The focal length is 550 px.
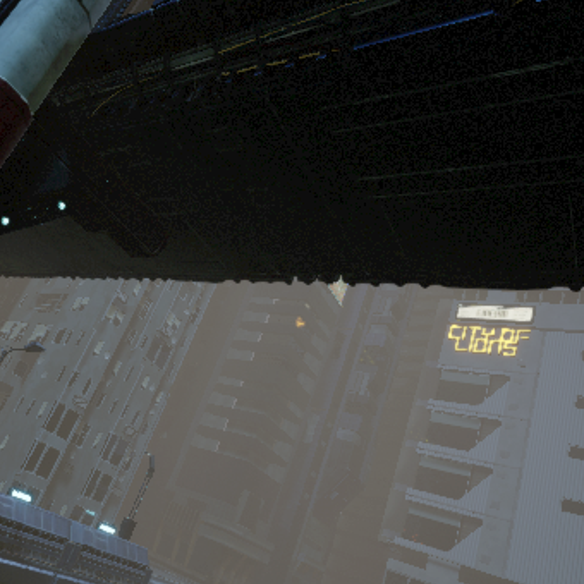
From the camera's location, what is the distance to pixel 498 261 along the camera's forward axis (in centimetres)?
829

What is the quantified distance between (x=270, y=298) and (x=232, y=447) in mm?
20445

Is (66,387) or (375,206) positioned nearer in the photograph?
(375,206)

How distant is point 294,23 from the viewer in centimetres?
648

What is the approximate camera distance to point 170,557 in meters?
56.7

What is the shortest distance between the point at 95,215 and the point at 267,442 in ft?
193

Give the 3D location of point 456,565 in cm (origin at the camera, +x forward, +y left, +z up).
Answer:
(6147, -1778, -3030)

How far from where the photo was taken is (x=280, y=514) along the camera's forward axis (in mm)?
64427

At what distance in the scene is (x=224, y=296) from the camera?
72434mm

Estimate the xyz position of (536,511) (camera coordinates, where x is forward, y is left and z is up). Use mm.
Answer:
(61737, -26079, -23838)

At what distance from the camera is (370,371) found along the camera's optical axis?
243ft

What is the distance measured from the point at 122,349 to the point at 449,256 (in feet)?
133

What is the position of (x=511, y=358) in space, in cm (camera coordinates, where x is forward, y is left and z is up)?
(7286, -2718, -858)

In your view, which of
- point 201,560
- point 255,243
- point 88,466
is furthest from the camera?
point 201,560

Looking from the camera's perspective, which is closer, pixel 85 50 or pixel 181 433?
pixel 85 50

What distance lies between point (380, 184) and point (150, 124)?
3.42 m

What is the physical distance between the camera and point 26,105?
6858 mm

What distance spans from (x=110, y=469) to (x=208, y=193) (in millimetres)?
39208

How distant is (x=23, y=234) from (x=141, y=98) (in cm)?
685

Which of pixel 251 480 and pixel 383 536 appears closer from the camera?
pixel 251 480

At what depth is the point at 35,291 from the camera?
47.1m

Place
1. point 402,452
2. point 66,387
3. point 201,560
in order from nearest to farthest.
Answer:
point 66,387 → point 201,560 → point 402,452

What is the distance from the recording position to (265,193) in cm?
858
